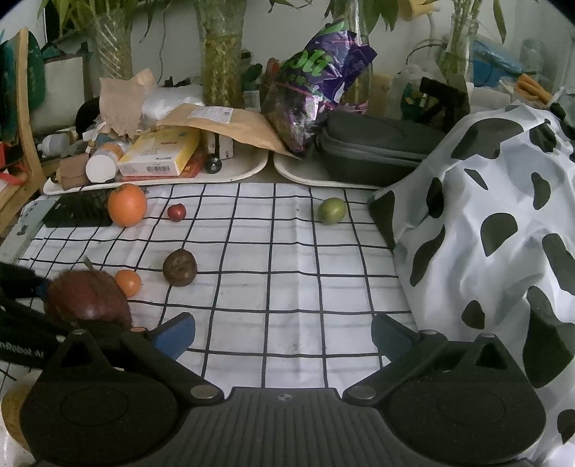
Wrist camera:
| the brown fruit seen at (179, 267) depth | 23.0 centimetres. |
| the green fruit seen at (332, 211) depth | 28.5 centimetres. |
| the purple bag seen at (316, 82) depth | 31.3 centimetres. |
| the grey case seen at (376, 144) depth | 28.8 centimetres. |
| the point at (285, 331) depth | 20.9 centimetres. |
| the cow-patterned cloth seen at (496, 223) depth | 19.4 centimetres. |
